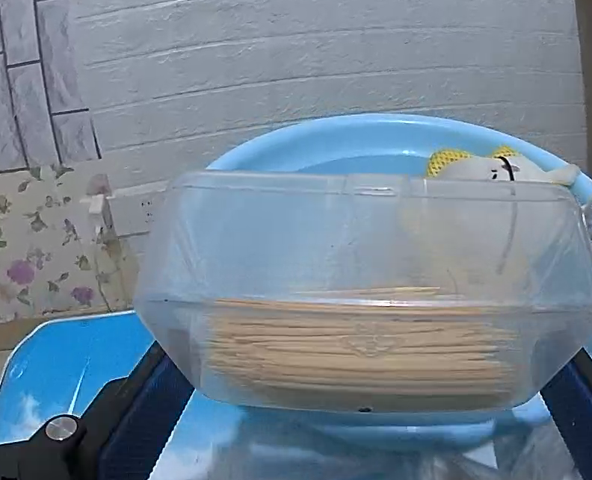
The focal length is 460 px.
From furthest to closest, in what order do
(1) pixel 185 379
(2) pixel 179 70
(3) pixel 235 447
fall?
1. (2) pixel 179 70
2. (3) pixel 235 447
3. (1) pixel 185 379

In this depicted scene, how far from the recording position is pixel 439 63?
29.02 inches

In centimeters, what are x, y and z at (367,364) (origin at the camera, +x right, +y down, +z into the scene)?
(1.2, 2.1, 7.6)

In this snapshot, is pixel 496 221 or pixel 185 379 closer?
pixel 496 221

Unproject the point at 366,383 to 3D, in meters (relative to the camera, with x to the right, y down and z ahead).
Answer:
(0.012, 0.026, 0.080)

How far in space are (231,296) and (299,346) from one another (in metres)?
0.014

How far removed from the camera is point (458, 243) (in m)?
0.071

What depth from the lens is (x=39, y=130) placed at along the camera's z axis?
26.73 inches

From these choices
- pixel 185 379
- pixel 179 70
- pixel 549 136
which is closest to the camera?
pixel 185 379

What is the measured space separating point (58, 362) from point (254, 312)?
27.3 cm

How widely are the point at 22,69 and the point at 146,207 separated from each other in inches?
13.18

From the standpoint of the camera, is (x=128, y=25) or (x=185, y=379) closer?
(x=185, y=379)

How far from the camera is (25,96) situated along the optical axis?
637 mm

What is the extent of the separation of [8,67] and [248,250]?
29.57 inches

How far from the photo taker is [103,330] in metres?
0.303

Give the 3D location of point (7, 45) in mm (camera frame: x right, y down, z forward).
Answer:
(-472, -291, 577)

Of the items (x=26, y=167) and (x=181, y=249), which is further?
(x=26, y=167)

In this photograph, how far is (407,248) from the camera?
71 millimetres

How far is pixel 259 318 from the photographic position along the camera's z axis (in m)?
0.072

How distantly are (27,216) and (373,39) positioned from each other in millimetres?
708

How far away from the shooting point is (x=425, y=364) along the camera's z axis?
0.074 m

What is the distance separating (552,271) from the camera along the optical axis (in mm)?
66
